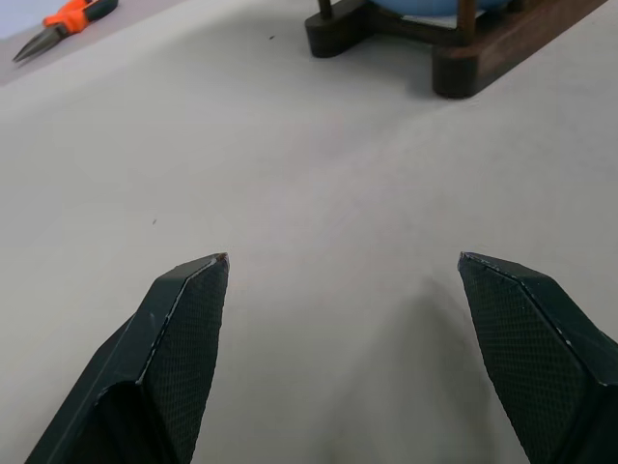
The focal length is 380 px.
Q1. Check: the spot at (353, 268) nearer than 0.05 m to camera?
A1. No.

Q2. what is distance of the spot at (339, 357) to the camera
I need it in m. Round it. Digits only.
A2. 0.11

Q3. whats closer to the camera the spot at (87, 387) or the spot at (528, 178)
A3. spot at (87, 387)

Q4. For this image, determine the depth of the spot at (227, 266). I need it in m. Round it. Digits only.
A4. 0.10

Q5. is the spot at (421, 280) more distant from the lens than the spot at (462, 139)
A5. No.

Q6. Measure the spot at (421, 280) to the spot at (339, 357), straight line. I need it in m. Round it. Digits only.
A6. 0.03

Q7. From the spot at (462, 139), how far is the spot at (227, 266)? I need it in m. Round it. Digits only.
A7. 0.11

